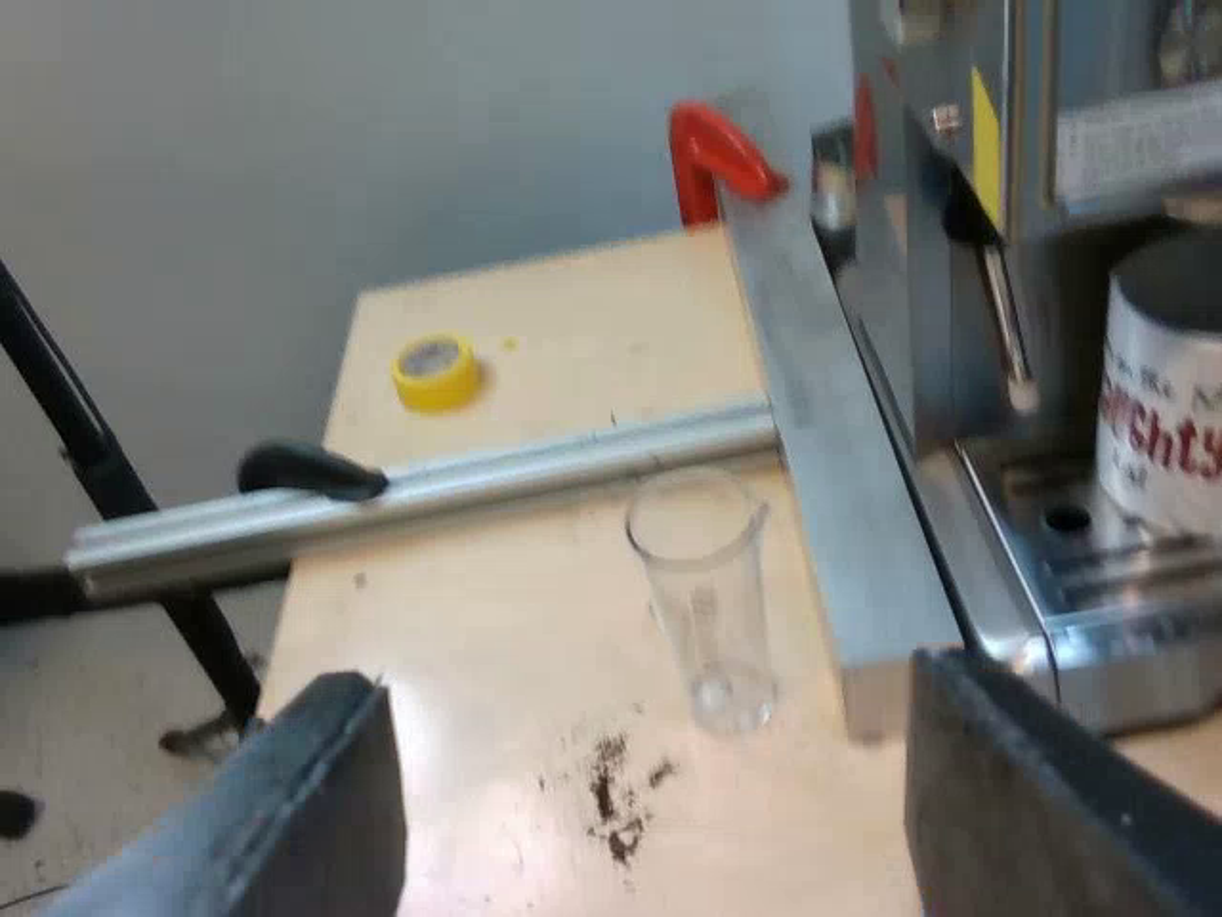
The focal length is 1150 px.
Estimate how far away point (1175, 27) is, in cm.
31.1
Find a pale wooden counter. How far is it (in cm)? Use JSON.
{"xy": [556, 325], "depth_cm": 80.2}
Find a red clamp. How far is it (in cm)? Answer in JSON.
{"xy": [716, 159], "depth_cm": 80.3}
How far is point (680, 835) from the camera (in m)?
0.487
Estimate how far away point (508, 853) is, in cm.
49.7
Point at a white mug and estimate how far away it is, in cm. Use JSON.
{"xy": [1169, 411], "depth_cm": 44.3}
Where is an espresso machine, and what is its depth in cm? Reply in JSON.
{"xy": [917, 232], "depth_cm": 48.0}
